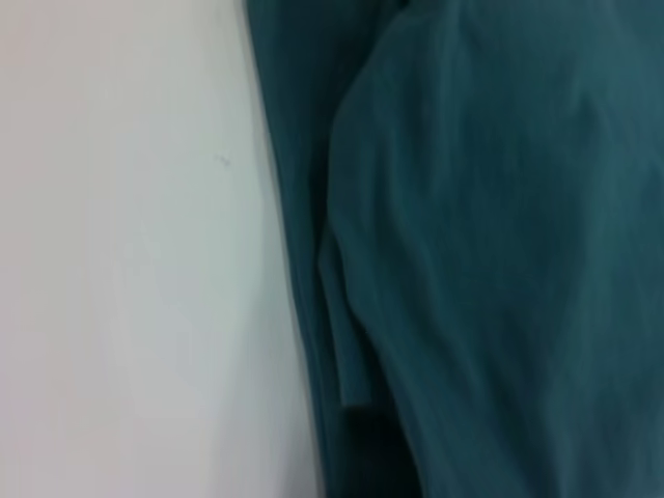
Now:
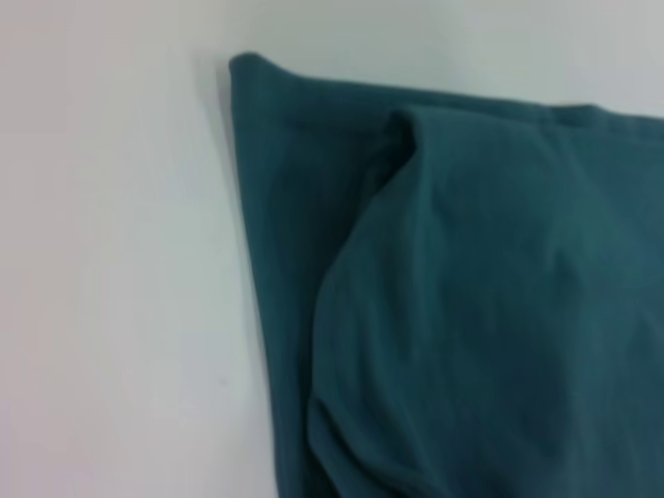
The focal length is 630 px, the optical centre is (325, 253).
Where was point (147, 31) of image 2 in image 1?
out of view
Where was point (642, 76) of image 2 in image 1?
out of view
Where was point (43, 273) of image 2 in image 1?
[36, 24]
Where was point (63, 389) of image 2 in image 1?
[62, 149]
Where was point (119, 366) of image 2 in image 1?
[121, 134]
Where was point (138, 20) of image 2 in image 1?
out of view
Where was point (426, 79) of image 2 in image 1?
out of view
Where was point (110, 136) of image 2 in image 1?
out of view
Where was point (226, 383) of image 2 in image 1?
[233, 166]
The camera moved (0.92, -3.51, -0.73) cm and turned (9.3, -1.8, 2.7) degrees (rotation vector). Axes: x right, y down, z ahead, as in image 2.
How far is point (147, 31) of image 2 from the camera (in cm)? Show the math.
Same point in image 1: out of view, so can't triangulate
Depth: about 23.3 cm
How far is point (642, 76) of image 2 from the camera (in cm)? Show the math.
Same point in image 1: out of view, so can't triangulate
Depth: about 37.0 cm
